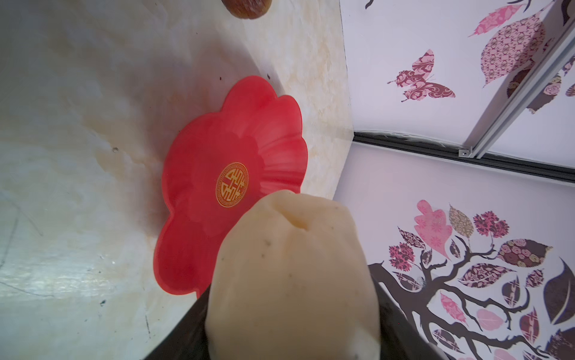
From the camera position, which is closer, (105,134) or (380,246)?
(105,134)

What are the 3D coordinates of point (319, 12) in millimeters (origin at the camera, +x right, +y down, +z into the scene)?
(56, -282, 378)

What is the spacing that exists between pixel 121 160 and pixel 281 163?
8.46 inches

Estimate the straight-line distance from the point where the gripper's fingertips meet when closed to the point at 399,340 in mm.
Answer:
48

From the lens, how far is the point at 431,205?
69.2 cm

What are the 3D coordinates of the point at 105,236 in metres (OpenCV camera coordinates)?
(-0.150, 0.049, 0.163)

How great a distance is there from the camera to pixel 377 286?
8.2cm

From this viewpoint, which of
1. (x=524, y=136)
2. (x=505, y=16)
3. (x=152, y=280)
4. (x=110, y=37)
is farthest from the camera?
(x=524, y=136)

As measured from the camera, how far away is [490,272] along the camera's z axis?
1.847 ft

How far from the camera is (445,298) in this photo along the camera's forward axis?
580 millimetres

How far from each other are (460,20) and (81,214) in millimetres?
688

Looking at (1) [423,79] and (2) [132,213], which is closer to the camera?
(2) [132,213]

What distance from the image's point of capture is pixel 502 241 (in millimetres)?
581

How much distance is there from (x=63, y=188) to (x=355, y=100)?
76.9 centimetres

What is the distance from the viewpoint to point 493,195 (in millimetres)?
634

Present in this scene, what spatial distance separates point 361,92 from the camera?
0.704 m

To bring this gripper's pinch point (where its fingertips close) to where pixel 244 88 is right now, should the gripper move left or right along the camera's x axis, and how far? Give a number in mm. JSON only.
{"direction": "left", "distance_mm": 43}

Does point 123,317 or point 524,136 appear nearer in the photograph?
point 123,317

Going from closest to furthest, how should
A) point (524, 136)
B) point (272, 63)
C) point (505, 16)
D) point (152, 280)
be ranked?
point (152, 280), point (272, 63), point (505, 16), point (524, 136)

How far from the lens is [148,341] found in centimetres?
22.0

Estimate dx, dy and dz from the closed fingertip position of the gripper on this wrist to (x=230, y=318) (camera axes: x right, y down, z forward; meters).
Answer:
(-0.019, -0.008, -0.032)

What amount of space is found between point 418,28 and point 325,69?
0.249 m

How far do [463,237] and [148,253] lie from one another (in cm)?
80.8

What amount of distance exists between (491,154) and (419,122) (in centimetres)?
24.0

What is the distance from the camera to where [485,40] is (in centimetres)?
44.7

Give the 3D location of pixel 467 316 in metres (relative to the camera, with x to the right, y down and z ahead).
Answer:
(0.482, 0.367, 0.546)

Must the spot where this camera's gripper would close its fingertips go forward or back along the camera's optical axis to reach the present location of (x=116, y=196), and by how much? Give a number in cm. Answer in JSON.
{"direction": "forward", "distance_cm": 6.8}
